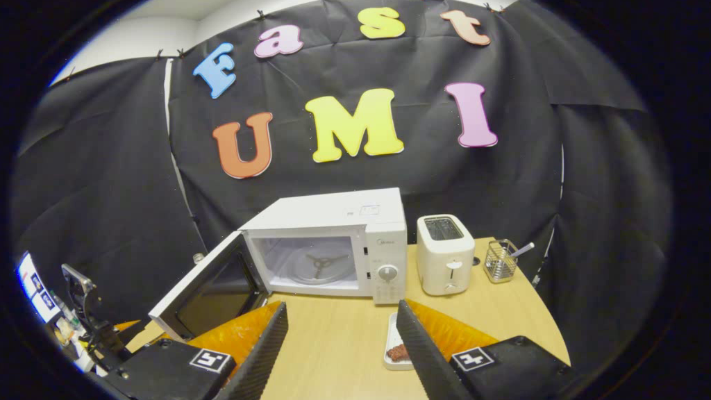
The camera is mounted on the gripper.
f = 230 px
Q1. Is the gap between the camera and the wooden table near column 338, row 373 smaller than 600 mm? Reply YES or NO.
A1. YES

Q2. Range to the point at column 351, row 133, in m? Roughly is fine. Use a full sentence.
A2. From where the picture was taken, the point at column 351, row 133 is about 0.84 m away.

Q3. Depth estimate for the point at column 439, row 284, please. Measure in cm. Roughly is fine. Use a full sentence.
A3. The distance between the lens and the point at column 439, row 284 is 48 cm.

